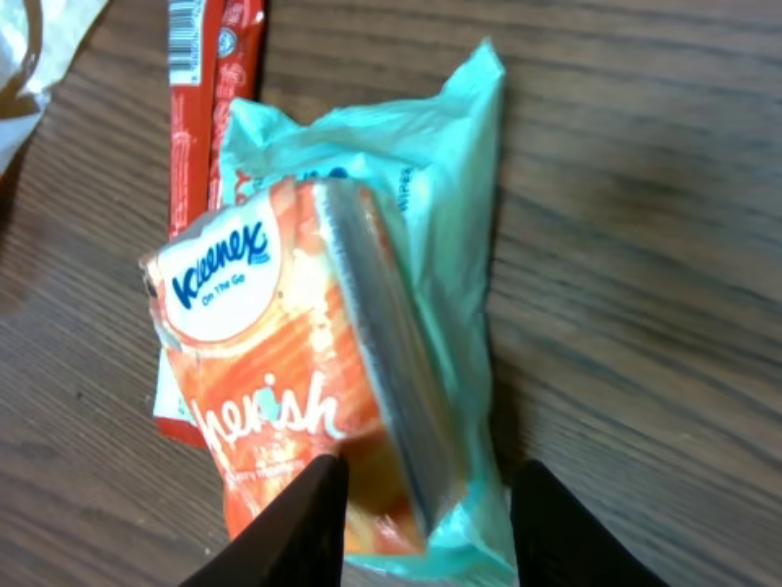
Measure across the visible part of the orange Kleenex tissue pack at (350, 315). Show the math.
True size ≈ 7.6 cm
Edge pixels: (155, 320), (482, 313)
Size in the image = √((482 - 155)² + (320 - 313)²) = 327 px
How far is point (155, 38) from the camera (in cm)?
17.3
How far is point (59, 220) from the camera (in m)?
0.20
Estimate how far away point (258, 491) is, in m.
0.11
